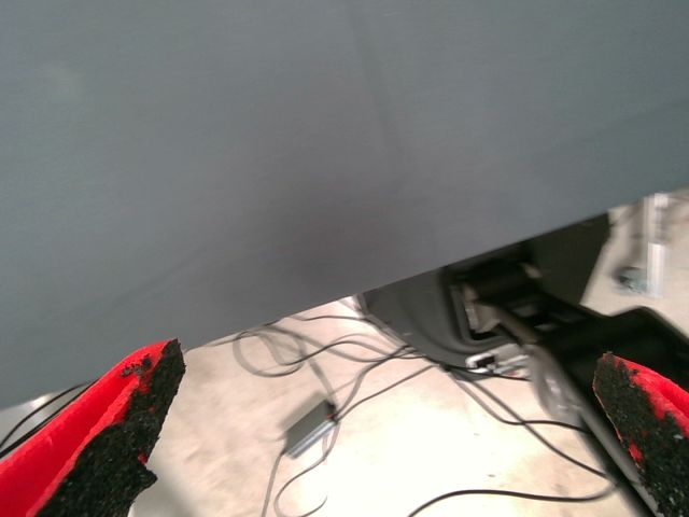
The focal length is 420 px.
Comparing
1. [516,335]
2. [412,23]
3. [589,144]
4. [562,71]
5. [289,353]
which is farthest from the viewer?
[289,353]

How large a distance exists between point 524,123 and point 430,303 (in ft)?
2.653

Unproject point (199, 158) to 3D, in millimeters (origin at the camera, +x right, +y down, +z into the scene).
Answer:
(-97, -67, 268)

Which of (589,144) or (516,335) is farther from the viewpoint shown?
(516,335)

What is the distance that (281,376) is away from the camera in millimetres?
1572

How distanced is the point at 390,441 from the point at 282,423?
1.494 ft

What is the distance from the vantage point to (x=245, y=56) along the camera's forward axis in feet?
0.809

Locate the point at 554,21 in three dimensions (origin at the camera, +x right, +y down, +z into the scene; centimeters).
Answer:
(12.7, -15.1, 25.9)

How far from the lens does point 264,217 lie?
0.289 meters

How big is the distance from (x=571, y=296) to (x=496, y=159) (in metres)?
0.933

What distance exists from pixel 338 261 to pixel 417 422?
1583 millimetres

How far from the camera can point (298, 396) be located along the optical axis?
1.618m

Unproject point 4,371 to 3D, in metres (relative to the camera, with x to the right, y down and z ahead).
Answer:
(-0.261, 0.081, 0.314)

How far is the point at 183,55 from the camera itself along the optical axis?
0.794ft

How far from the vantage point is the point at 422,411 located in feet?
5.583

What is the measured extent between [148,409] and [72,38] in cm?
24.6

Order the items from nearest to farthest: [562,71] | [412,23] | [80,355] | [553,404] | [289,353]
[412,23] < [562,71] < [80,355] < [553,404] < [289,353]

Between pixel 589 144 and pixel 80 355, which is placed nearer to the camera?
pixel 589 144

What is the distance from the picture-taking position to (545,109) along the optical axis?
0.280 metres

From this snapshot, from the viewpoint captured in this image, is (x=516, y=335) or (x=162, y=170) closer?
(x=162, y=170)

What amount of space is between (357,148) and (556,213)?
15.9 cm

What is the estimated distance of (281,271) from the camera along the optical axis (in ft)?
1.010

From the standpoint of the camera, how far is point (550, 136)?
0.289 meters
